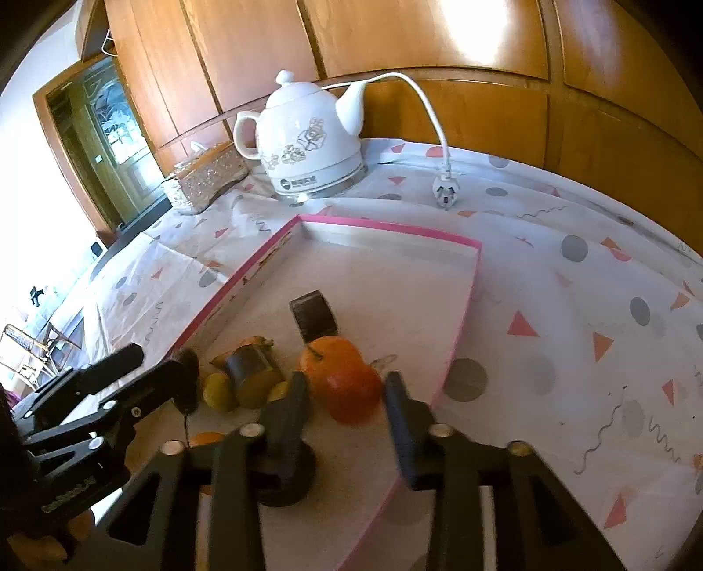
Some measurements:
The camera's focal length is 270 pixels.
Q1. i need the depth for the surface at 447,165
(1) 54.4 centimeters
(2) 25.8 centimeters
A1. (2)

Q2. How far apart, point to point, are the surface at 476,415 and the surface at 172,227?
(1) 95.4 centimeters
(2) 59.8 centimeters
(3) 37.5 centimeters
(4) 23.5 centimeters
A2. (2)

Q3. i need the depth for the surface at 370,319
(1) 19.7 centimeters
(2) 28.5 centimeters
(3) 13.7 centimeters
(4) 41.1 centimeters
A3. (1)

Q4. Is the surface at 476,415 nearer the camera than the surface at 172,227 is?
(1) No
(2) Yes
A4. (2)

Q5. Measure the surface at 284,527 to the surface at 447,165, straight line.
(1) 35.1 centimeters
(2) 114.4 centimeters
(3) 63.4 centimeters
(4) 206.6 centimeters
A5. (1)

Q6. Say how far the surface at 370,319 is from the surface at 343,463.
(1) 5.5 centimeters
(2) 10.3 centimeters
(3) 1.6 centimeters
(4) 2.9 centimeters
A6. (2)

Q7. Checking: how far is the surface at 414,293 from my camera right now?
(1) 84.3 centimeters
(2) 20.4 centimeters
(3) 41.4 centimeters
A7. (2)

